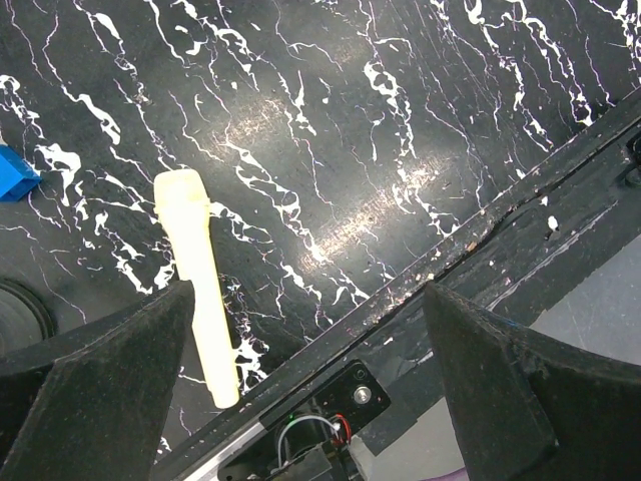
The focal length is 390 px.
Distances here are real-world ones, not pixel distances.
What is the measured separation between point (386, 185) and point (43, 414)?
15.11 inches

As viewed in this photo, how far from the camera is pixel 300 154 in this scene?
0.398 meters

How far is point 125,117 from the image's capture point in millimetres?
364

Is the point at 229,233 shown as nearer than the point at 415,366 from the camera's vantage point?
Yes

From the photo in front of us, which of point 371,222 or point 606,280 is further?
point 606,280

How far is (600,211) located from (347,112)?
1.106 ft

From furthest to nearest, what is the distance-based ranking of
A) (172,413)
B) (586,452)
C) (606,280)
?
(606,280) > (172,413) > (586,452)

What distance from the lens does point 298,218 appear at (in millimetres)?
405

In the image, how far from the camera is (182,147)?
37.6cm

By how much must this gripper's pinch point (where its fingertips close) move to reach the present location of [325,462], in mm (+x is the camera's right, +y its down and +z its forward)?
(11, 159, 167)

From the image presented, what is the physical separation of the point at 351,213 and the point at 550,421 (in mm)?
350

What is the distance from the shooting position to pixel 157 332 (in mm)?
115

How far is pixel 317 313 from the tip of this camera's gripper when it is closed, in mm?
278

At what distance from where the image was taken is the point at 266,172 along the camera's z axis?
39.4 cm

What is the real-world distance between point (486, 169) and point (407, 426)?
30.9cm

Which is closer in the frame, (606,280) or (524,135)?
(524,135)

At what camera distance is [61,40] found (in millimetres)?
346

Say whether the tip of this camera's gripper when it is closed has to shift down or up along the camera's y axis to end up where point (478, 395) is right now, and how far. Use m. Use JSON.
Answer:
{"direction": "down", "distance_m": 0.021}

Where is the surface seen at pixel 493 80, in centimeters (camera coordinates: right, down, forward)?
(19.7, -17.9, 42.6)

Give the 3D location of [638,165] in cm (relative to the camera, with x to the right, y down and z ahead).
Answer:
(39.8, -9.5, 47.4)

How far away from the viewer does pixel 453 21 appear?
410mm

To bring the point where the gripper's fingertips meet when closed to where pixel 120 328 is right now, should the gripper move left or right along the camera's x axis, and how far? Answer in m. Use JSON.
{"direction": "left", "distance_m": 0.045}

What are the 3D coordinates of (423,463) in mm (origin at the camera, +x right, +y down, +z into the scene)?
(133, 265, 469)

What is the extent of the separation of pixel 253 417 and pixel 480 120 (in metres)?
0.410

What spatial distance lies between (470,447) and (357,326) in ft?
1.085

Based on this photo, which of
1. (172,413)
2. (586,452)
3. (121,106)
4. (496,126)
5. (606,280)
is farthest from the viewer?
(606,280)

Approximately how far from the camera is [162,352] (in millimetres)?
119
